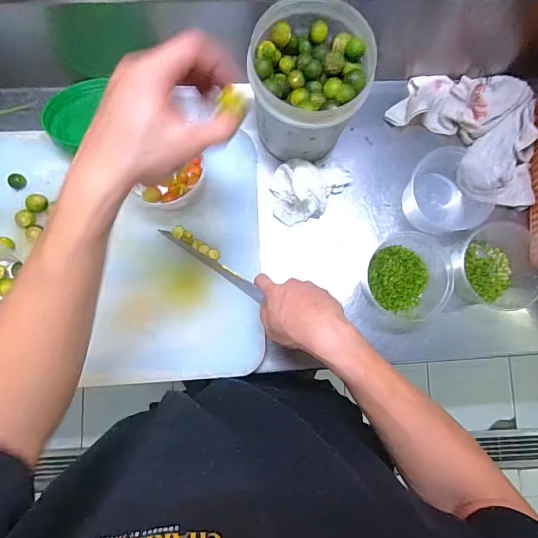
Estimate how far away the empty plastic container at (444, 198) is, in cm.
55.8
